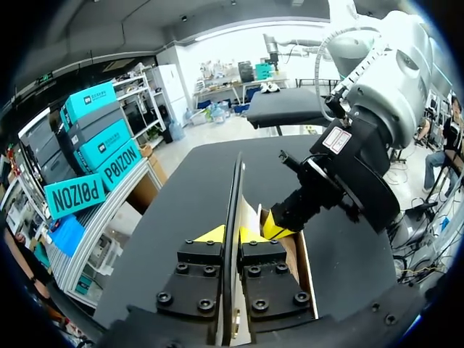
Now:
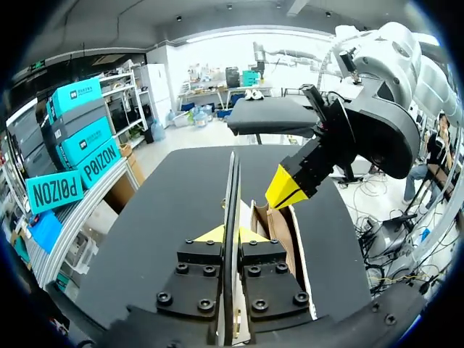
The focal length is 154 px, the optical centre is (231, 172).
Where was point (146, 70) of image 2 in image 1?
[157, 72]
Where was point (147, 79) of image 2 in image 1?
[160, 80]
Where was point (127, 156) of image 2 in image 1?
[148, 157]
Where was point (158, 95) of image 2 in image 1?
[173, 95]
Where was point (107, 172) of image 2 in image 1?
[129, 173]
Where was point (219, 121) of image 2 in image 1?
[236, 116]
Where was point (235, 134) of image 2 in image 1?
[255, 127]
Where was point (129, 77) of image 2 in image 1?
[141, 79]
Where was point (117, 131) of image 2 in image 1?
[134, 133]
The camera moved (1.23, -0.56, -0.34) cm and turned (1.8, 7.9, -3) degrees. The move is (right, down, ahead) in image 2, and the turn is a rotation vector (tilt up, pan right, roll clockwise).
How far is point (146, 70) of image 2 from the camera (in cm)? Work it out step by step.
In image 1: (157, 72)
Lens distortion: too large to triangulate
Estimated depth ≈ 288.0 cm
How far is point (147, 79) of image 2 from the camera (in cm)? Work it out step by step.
In image 1: (160, 80)
Lens distortion: too large to triangulate
Estimated depth ≈ 303.6 cm
